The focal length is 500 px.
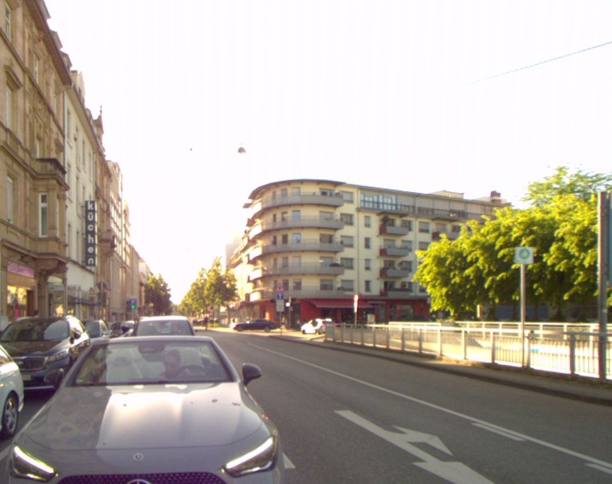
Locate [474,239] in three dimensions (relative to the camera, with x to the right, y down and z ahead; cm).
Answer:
(959, 11, 3414)

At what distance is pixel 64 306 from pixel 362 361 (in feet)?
59.3

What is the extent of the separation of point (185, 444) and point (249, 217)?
235 feet

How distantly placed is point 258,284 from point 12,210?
54469 mm

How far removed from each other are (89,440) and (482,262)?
31.9 m

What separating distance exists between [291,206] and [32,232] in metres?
44.2

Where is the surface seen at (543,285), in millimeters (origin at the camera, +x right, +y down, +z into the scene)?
(12011, 2591, 30522)

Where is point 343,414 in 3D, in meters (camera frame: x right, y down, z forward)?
(0.58, 2.85, 8.39)

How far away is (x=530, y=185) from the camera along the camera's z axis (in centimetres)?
5092

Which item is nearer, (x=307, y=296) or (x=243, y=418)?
(x=243, y=418)

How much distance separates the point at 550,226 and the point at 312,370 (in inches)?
840

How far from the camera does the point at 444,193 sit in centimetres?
8660

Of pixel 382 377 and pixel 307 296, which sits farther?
pixel 307 296

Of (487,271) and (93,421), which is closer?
(93,421)

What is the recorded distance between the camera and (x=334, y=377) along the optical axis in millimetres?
13494

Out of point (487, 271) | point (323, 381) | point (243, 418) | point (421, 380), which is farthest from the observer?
point (487, 271)

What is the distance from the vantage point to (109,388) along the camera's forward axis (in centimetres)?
487

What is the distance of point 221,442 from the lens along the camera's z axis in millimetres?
3062

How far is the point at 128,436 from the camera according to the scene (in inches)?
117

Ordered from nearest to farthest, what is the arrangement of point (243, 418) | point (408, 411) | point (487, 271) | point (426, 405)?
point (243, 418)
point (408, 411)
point (426, 405)
point (487, 271)

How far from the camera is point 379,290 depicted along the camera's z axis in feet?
230

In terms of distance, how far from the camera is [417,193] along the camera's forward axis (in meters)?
75.6

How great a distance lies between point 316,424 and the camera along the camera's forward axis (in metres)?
7.59
